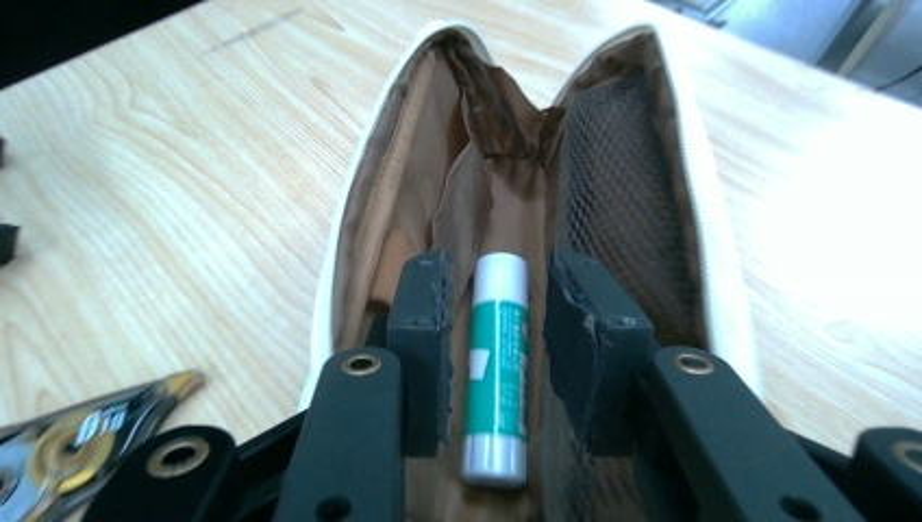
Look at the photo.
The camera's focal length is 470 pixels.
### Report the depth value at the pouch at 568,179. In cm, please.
19.6 centimetres

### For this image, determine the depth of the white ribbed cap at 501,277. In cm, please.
20.8 centimetres

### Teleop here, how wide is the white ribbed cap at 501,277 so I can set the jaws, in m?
0.023 metres

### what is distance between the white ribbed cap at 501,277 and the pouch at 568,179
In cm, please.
5.0 centimetres

